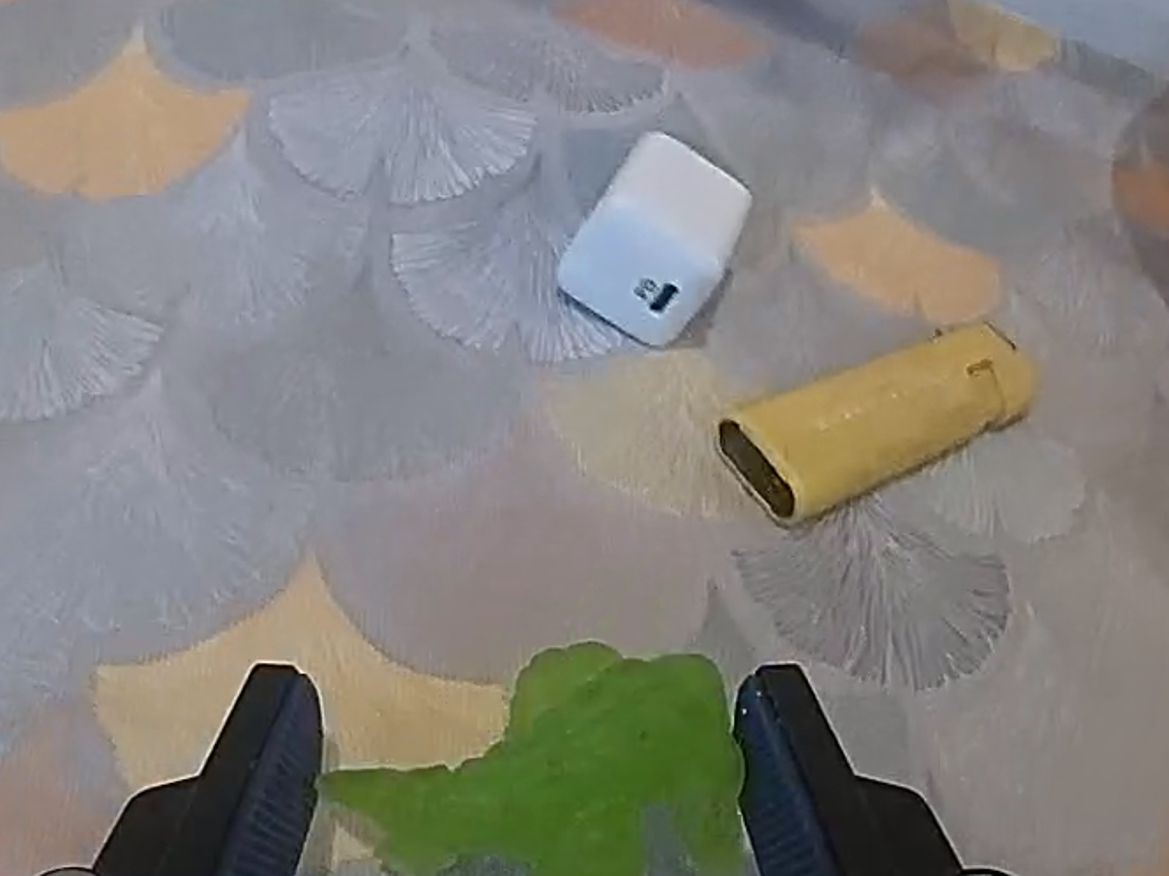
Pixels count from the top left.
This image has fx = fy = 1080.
A robot reported the green toy at (602, 743) as the less distant object compared with the white cube-shaped charger at (652, 250). Was that report accurate?
yes

If the white cube-shaped charger at (652, 250) and the green toy at (602, 743) were slid sideways until both sat on one line of sight from the camera, which would be hidden behind the other, the green toy at (602, 743) or the white cube-shaped charger at (652, 250)?
the white cube-shaped charger

